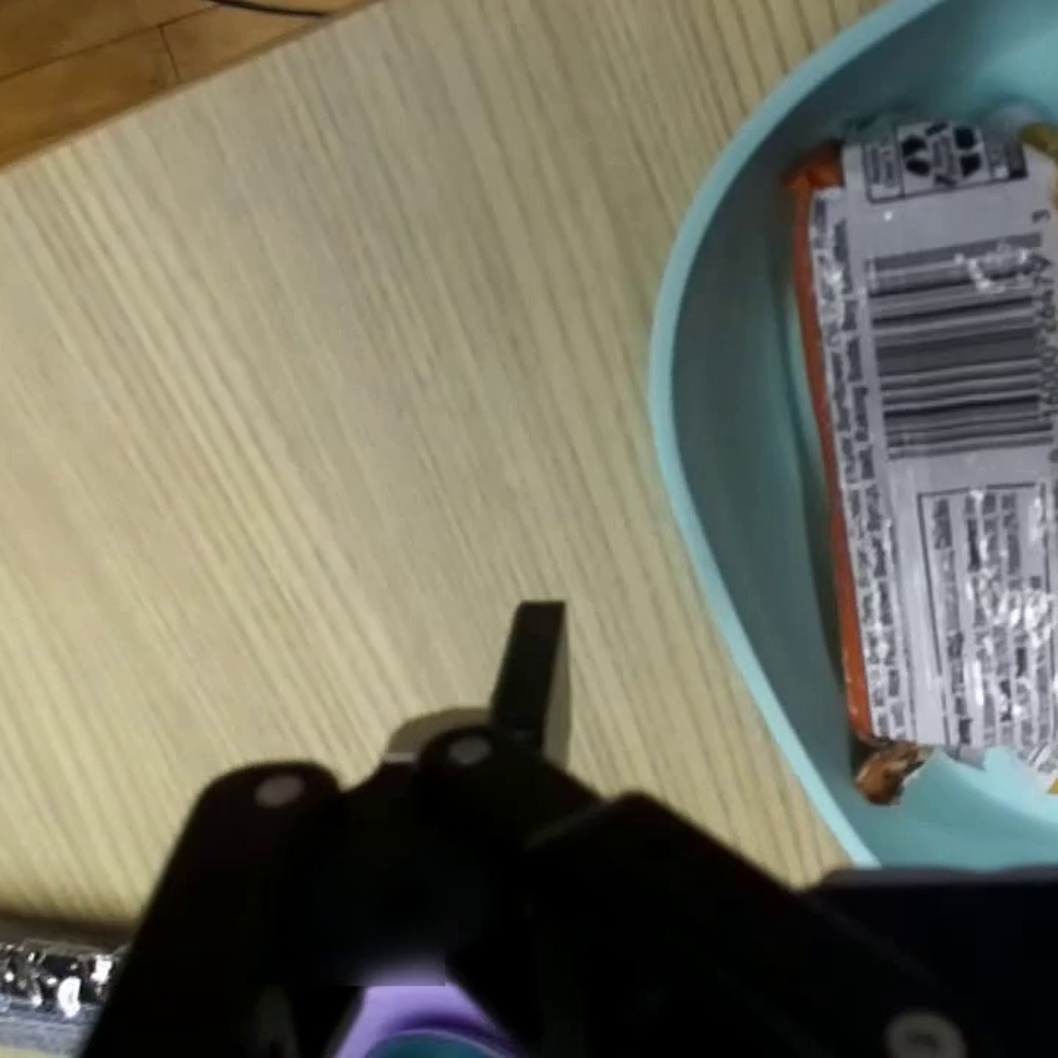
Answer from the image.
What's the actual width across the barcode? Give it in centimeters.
Roughly 2.4cm.
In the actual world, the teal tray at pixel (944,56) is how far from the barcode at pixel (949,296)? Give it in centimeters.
Roughly 3.9cm.
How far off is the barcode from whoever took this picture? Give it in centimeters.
Roughly 15.8cm.
